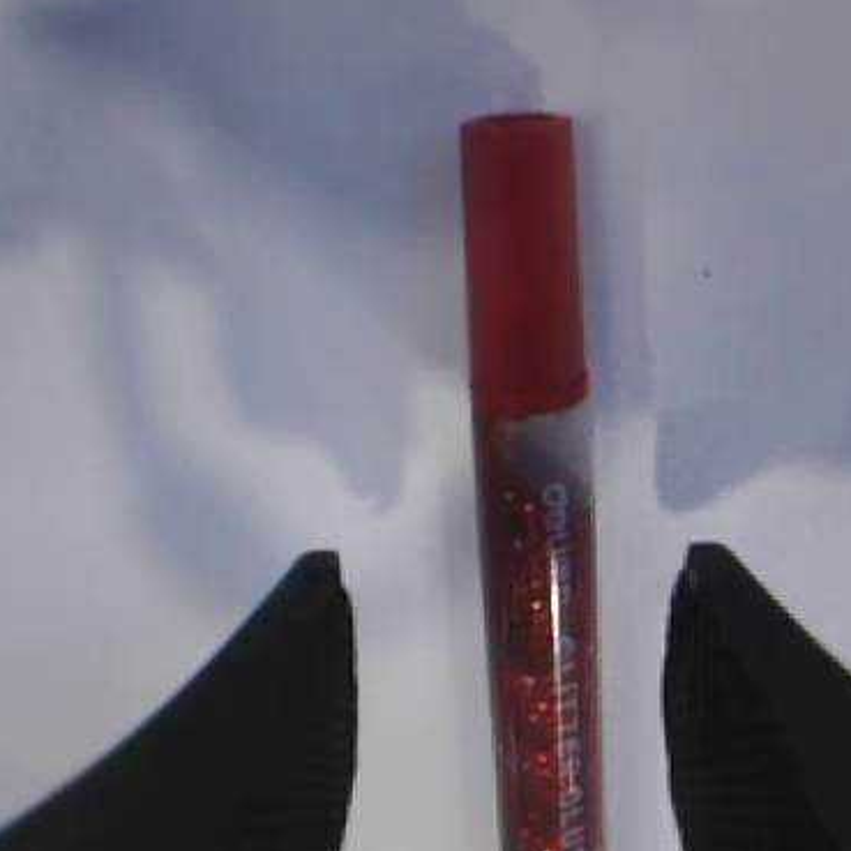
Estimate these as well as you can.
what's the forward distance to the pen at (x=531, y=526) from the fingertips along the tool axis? 12 mm
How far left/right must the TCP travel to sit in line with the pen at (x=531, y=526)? right 3 mm
